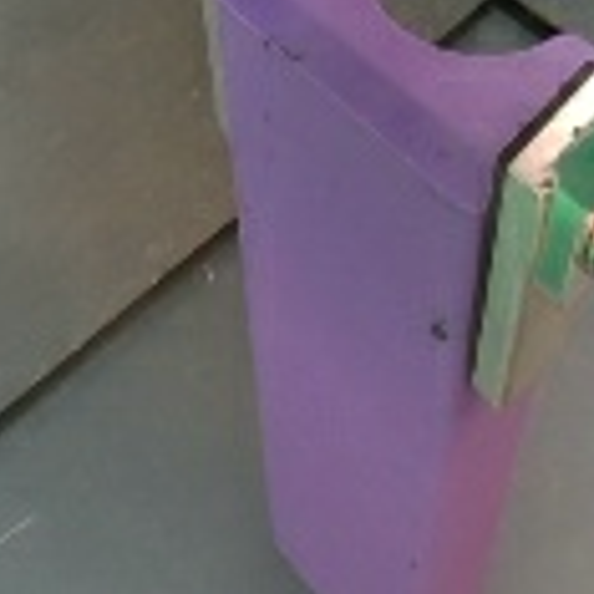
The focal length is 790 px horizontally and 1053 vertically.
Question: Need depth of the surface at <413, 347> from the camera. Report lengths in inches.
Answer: It's about 5.3 in away.

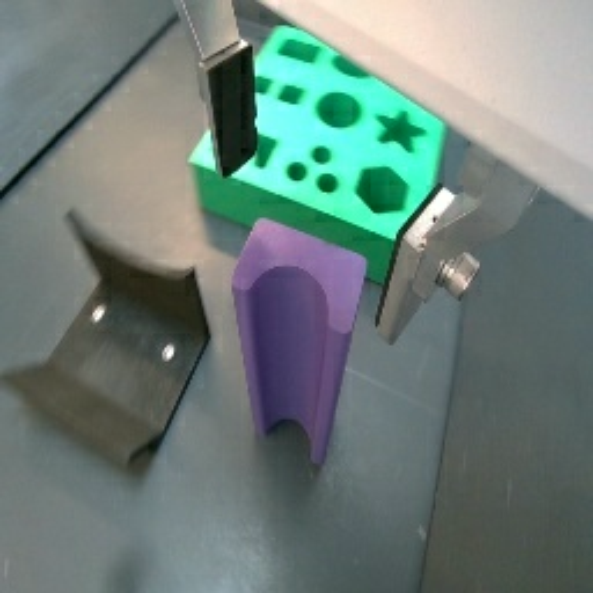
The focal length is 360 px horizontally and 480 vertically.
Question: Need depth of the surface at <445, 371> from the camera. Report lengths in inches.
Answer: It's about 12.4 in away.

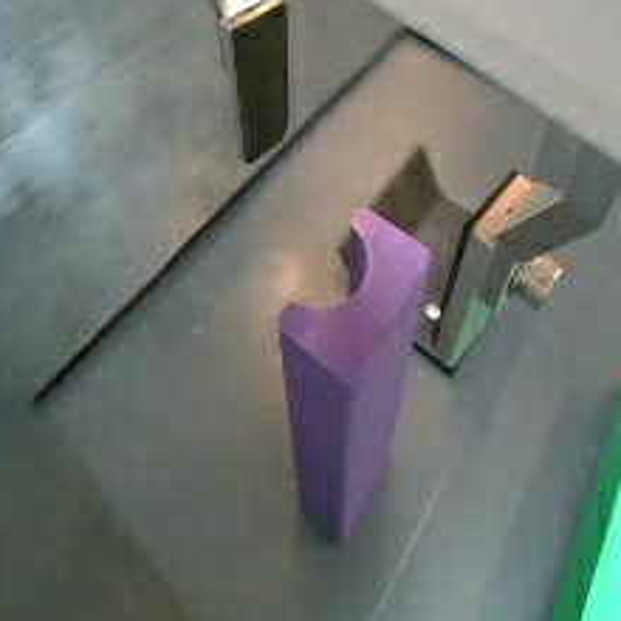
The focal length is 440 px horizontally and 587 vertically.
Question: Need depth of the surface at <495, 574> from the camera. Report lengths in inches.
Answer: It's about 10.3 in away.

